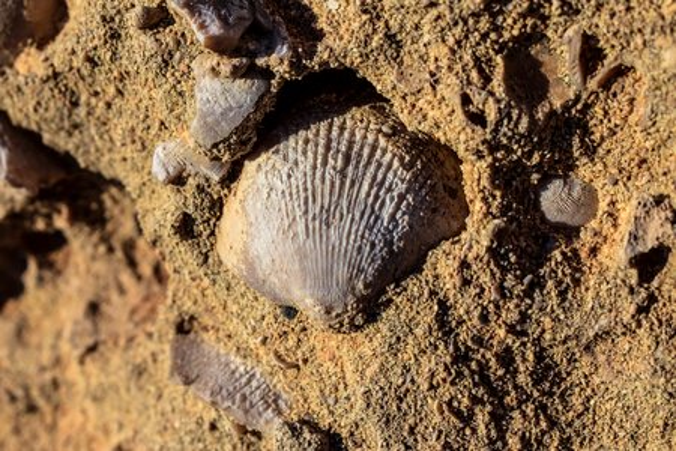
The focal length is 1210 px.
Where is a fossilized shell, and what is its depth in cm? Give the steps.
Position in the image: (338, 212)
Edge pixels: (221, 257), (455, 164)
Size in pixels = √((455 - 221)² + (257 - 164)²) = 252 px
Actual size ≈ 3.0 cm
Depth = focal length · actual size / size in pixels = 1210 · 3.0 / 252 = 14.4 cm
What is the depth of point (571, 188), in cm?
14.4
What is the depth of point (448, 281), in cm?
14.5
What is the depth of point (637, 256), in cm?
14.2
